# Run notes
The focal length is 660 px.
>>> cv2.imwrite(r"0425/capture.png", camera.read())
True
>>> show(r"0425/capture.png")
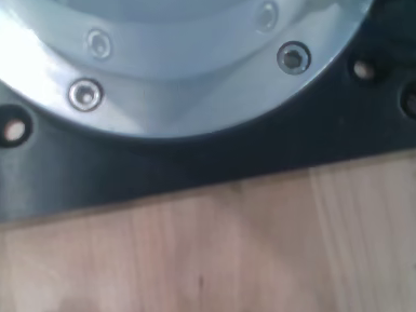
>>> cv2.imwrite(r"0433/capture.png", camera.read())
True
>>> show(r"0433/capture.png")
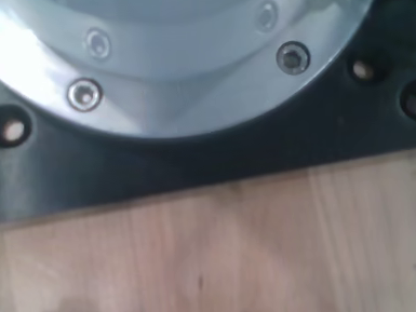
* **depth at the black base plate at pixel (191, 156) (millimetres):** 163
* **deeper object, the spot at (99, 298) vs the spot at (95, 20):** spot at (99, 298)
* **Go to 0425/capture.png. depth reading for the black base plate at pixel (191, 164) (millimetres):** 163
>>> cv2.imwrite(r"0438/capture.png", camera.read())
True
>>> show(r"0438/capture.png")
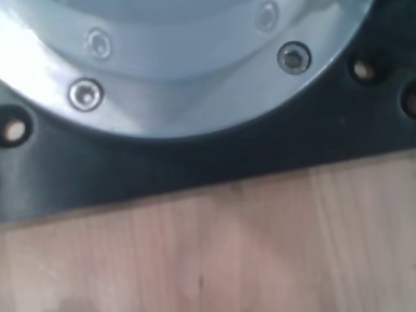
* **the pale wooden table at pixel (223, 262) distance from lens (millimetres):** 178
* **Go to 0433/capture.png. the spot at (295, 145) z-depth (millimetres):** 177
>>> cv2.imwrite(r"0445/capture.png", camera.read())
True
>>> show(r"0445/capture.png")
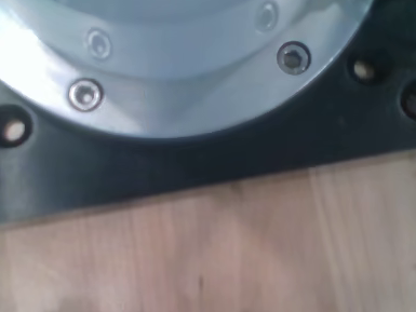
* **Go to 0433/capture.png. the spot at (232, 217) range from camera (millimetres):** 179
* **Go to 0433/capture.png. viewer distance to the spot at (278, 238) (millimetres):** 179
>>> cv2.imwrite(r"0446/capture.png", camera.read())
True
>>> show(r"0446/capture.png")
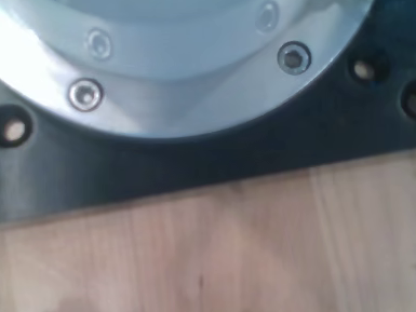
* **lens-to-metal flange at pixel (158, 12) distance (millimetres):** 102
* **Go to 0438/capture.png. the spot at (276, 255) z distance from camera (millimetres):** 178
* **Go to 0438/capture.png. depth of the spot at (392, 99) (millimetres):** 180
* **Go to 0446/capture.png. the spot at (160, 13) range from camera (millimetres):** 102
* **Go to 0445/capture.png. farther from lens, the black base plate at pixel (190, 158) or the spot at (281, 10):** black base plate at pixel (190, 158)
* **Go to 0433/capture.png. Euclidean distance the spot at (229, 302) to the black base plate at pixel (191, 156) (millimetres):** 42
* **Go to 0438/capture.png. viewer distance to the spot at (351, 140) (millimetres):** 179
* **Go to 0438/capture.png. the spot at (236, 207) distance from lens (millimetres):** 180
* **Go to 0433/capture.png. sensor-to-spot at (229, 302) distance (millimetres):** 176
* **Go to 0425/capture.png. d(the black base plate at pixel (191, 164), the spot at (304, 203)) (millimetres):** 36
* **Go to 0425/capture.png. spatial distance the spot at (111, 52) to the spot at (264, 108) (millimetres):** 50
